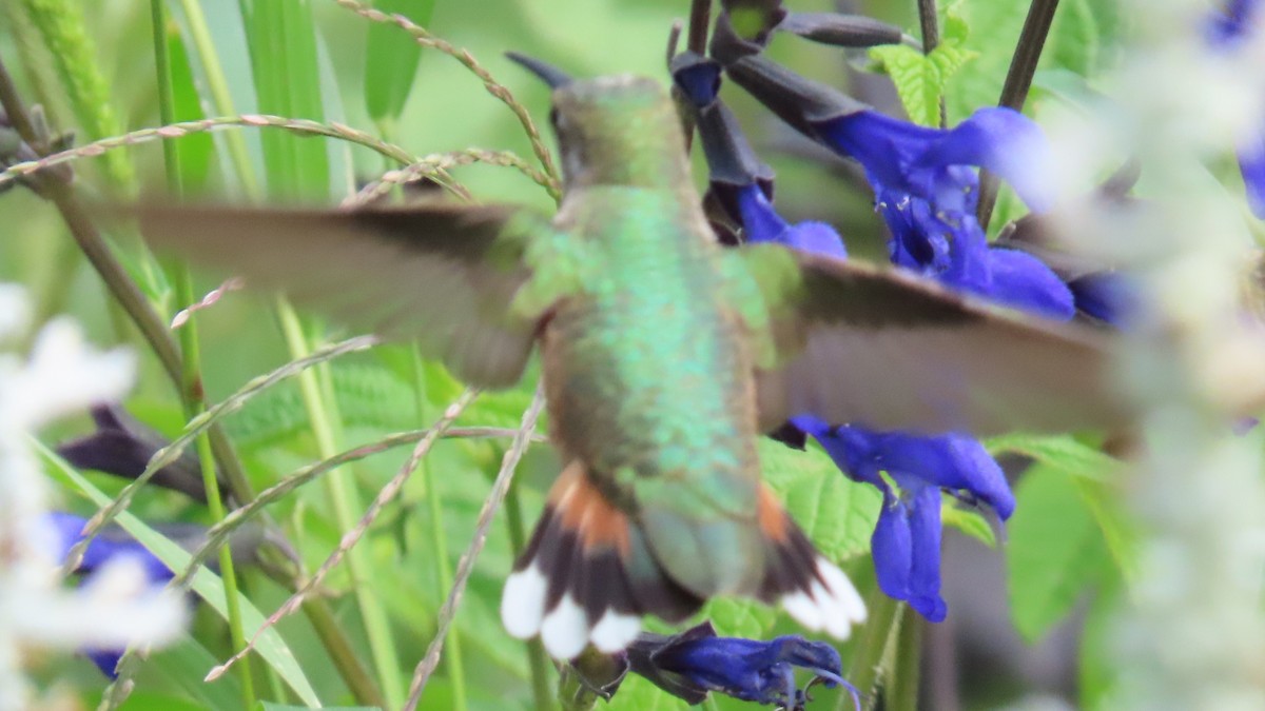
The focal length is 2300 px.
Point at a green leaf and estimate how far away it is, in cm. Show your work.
Position in the image: (198, 580)
Edge pixels: (32, 441), (317, 699)
Apparent span = sqrt((317 - 32)^2 + (699 - 441)^2) = 384 px
Actual span: about 4.2 cm
Depth = focal length * actual span / apparent span = 2300 * 4.2 / 384 = 25.2 cm
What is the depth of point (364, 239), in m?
0.22
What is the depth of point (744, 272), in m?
0.24
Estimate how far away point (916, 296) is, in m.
0.22
